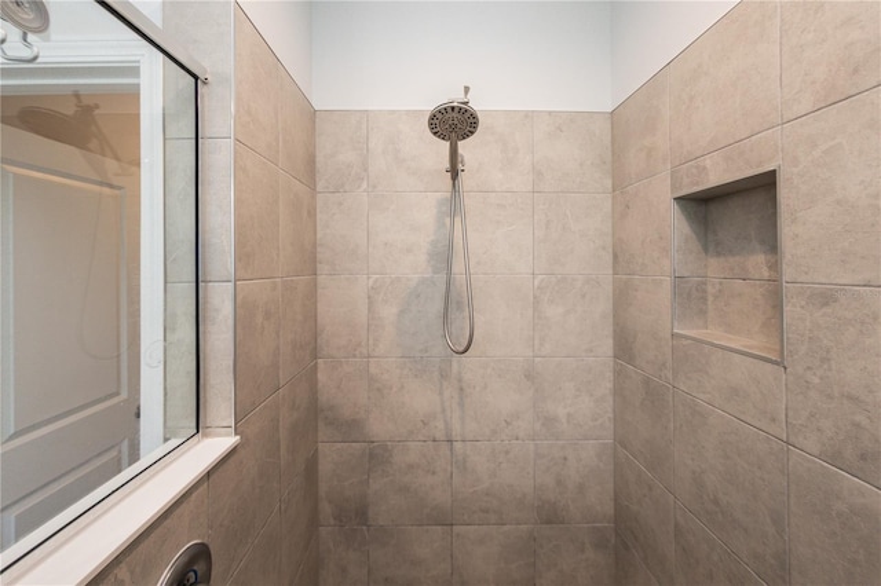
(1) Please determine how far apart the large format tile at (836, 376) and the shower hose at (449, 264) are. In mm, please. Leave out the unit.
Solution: 906
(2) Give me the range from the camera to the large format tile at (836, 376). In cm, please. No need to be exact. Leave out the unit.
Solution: 74
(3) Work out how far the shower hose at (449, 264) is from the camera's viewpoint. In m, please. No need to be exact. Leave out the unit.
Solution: 1.31
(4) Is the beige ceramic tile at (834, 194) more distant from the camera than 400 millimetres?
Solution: yes
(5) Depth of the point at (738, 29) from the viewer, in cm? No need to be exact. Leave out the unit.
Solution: 90
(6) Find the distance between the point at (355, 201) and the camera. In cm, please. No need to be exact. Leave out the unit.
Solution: 140
